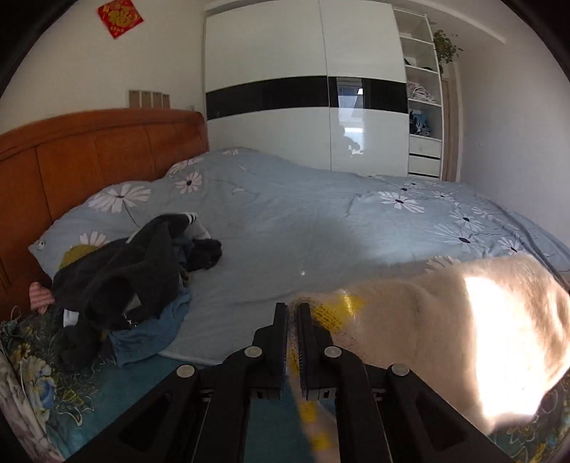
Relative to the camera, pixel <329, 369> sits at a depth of 0.2 feet.
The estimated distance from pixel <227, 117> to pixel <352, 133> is 3.6 feet.
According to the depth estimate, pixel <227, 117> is 5.3 feet from the camera.
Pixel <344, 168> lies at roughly 5.6 feet from the camera.
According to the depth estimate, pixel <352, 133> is 5.1 feet from the camera.
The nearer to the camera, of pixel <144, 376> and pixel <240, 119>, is pixel <144, 376>.
